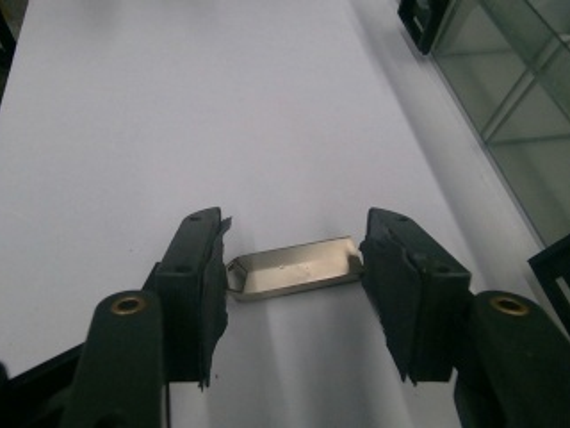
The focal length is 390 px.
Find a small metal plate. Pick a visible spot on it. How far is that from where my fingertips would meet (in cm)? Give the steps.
Where the fingertips would meet: at (291, 236), depth ~ 11.2 cm
Small metal plate: at (301, 268), depth ~ 11.0 cm
Ahead = object depth - fingertip depth = 11.0 - 11.2 = -0.2 cm
Right of the fingertips ~ 0.3 cm
Down from the fingertips ~ 0.9 cm
Total distance = sqrt(ahead**2 + right**2 + down**2) = sqrt((-0.2)**2 + 0.3**2 + 0.9**2) = 1.0 cm
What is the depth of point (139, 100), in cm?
14.6
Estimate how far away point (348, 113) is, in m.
0.145
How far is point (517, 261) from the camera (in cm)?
11.4
